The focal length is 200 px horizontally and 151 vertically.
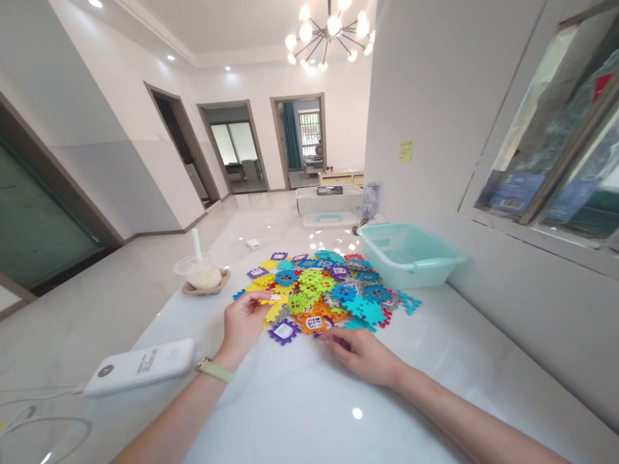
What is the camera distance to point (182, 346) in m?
0.362

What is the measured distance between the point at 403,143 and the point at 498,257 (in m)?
0.481

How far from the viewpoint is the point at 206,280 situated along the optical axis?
1.619 feet

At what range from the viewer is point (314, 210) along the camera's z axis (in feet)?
3.528

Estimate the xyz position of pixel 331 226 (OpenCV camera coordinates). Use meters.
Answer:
(0.100, -0.030, 0.910)

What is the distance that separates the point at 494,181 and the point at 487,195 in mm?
34

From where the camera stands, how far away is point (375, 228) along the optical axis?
2.095 feet

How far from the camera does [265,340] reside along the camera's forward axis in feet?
1.282

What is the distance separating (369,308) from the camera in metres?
0.416

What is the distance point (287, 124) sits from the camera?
241.57 inches

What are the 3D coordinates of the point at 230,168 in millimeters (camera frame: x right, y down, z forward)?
(-2716, -2885, 6723)

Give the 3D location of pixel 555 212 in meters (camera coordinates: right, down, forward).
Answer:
(0.387, -0.040, 0.328)

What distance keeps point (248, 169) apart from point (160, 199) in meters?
5.102

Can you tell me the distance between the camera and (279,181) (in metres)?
4.276

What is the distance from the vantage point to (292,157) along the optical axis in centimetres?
715.4

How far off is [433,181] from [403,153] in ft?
0.478

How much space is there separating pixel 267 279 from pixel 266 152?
4.157 metres

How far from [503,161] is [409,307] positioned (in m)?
0.408
